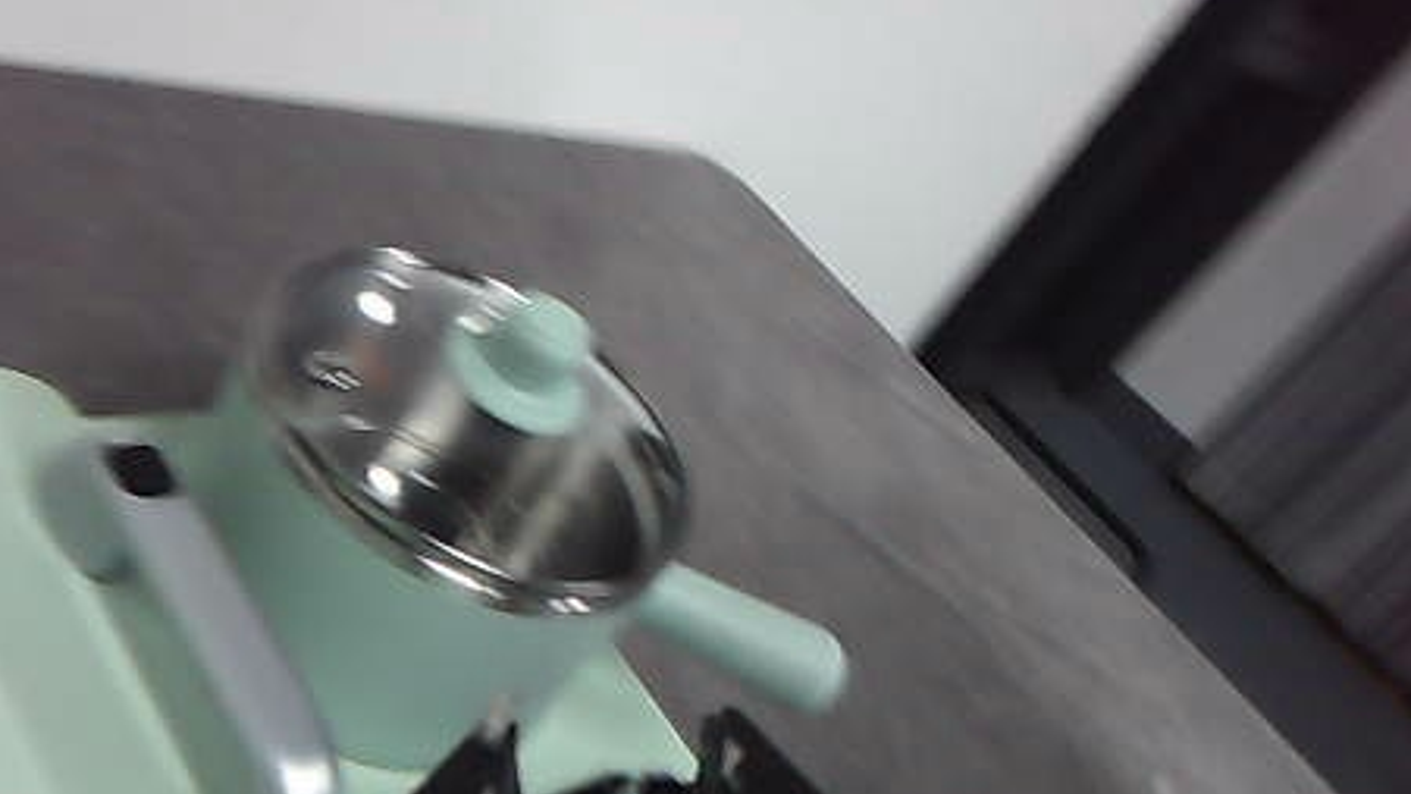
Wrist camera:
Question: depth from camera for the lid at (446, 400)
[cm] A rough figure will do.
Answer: I'd estimate 44 cm.

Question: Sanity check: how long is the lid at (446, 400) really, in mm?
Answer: I'd guess 148 mm.

